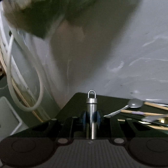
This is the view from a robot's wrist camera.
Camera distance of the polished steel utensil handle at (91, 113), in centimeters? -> 12.5
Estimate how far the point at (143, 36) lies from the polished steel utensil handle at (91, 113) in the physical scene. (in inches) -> 7.9
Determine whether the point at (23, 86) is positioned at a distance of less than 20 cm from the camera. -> No
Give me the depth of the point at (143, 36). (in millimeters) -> 169
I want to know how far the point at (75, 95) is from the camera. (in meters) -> 0.364
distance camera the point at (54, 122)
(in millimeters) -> 81
